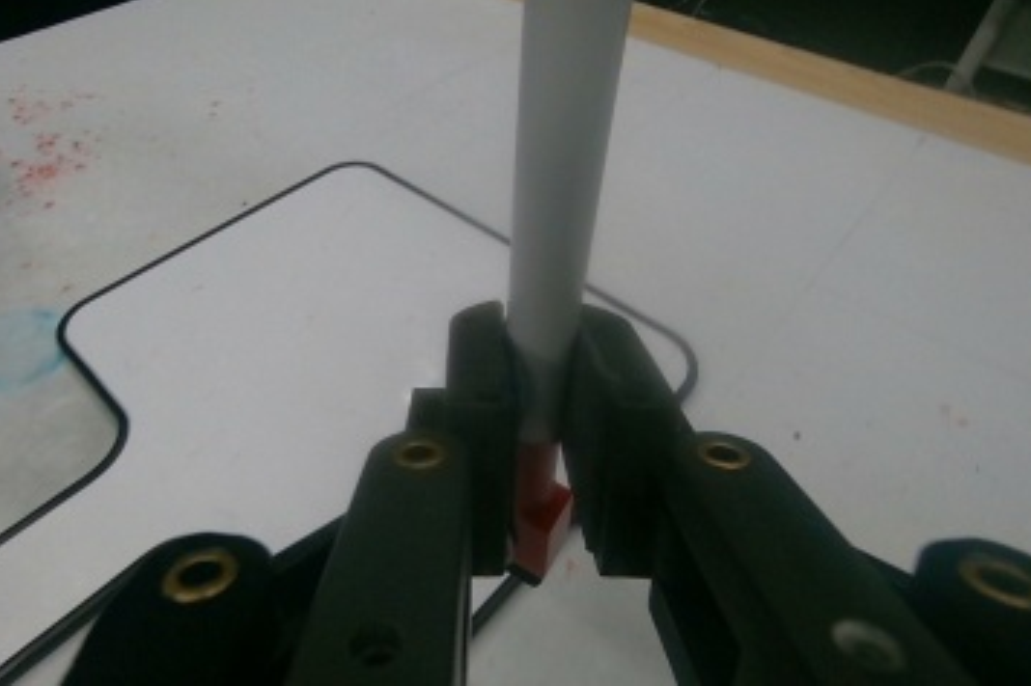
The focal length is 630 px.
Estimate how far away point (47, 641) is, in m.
0.170
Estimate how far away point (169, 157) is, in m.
0.333
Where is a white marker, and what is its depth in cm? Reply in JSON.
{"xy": [574, 21], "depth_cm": 6.3}
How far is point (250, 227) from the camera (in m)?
0.287
